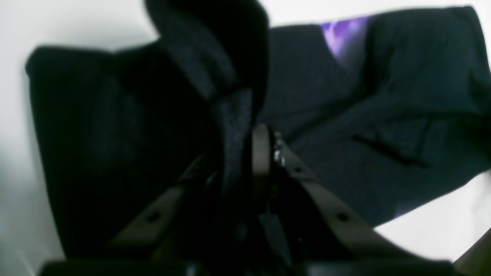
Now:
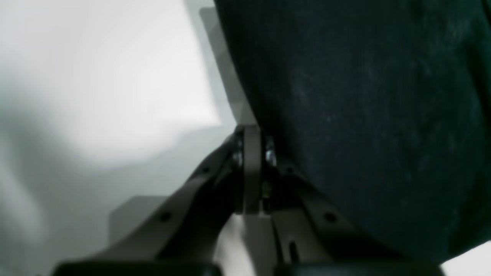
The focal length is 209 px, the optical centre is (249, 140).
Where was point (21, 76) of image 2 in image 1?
out of view
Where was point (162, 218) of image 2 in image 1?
on the gripper
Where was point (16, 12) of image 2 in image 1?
out of view
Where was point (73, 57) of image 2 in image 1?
[9, 138]
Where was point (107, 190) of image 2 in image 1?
[49, 250]
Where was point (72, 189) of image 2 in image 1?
[16, 253]
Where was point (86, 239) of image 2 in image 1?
out of view
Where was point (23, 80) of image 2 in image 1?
out of view
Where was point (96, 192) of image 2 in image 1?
[39, 253]
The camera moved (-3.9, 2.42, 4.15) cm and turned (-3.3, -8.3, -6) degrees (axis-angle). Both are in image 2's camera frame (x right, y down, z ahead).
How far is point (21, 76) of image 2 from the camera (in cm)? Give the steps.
Match in image 1: out of view, so can't triangulate
Depth ≈ 12.5 cm
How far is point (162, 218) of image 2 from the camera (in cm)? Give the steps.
Match in image 1: it moves with the camera, so can't triangulate
Depth ≈ 6.3 cm
